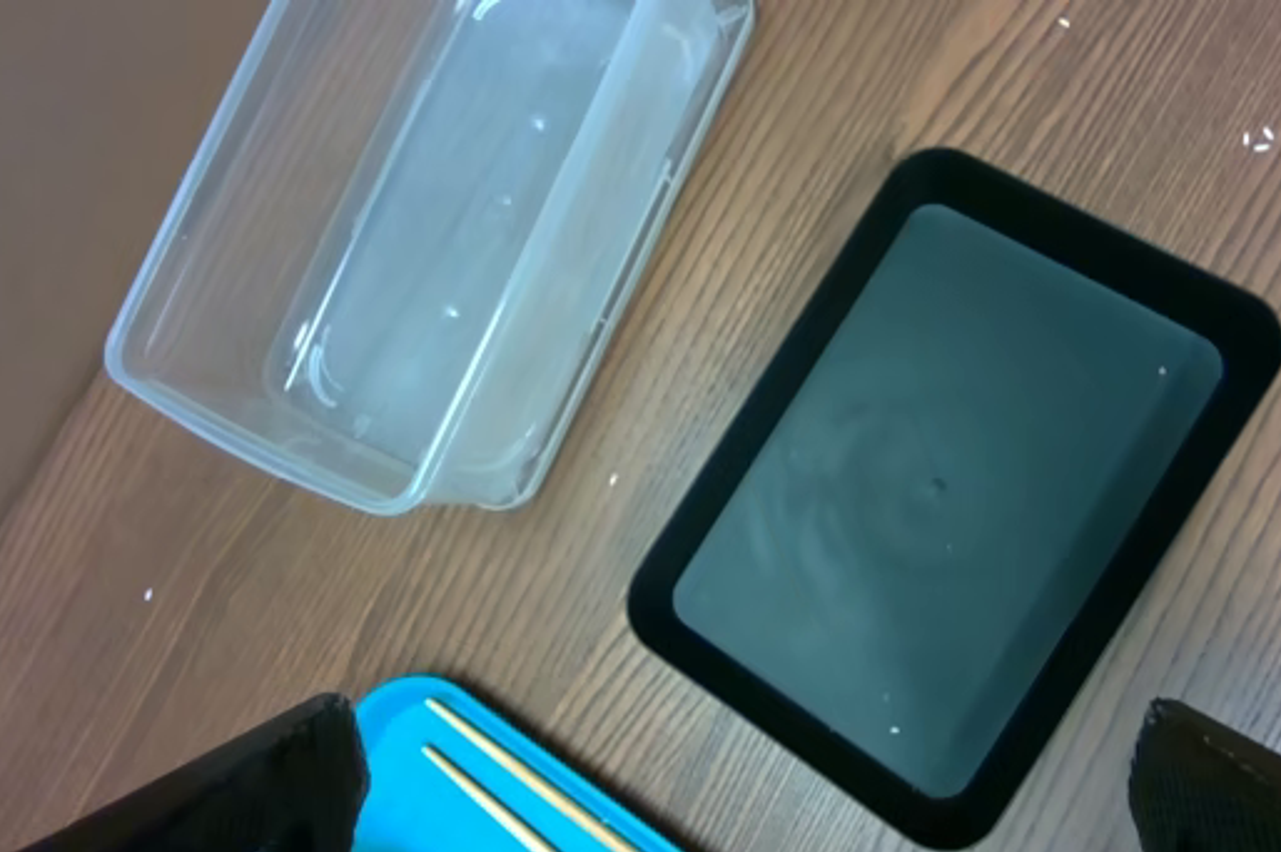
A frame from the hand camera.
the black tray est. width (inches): 7.9
